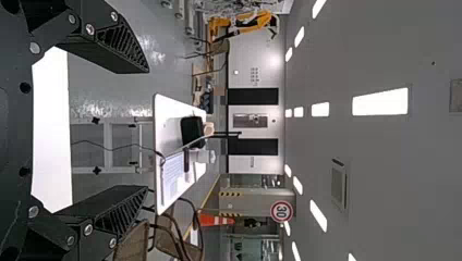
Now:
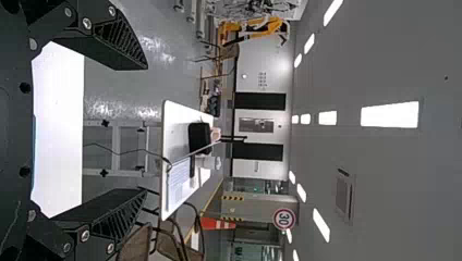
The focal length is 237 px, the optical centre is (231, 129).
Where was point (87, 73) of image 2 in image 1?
[75, 71]
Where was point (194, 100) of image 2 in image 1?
[186, 97]
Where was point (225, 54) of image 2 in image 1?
[215, 50]
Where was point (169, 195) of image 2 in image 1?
[164, 189]
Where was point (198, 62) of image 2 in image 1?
[189, 59]
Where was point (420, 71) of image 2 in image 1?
[408, 58]
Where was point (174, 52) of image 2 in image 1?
[164, 49]
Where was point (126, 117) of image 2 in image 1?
[118, 116]
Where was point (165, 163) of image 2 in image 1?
[158, 157]
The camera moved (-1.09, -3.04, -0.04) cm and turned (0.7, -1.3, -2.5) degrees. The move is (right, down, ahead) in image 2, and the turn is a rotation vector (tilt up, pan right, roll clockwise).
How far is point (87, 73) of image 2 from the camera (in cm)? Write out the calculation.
In image 1: (75, 71)
Lens distortion: small
With the camera's turn undone = (75, 71) rotated by (-0.7, 1.3, 2.5) degrees = (86, 68)
Shift in y = 68 - 73 = -5 px, too small to triangulate
Estimated depth ≈ 157.7 cm
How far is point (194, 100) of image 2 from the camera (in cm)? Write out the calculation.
In image 1: (186, 97)
Lens distortion: small
With the camera's turn undone = (186, 97) rotated by (-0.7, 1.3, 2.5) degrees = (193, 98)
Shift in y = 98 - 100 = -2 px, too small to triangulate
Estimated depth ≈ 417.4 cm
